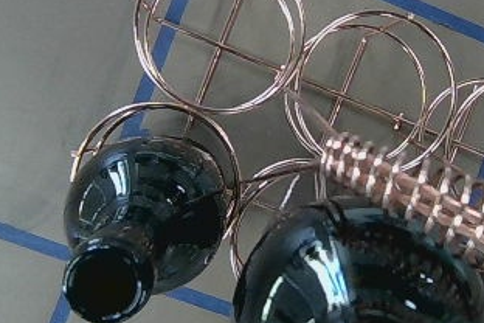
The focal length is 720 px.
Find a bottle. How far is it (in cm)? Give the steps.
Location: (148, 202)
Opposite edges: (65, 229), (222, 232)
Span in the image = √((222 − 65)² + (232 − 229)²) = 157 px
Physical span ≈ 6.8 cm
Distance from the camera = focal length × physical span ÷ span in the image = 720 × 6.8 ÷ 157 = 31.2 cm
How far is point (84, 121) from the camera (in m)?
0.468
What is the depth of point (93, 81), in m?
0.467
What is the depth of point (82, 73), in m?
0.466
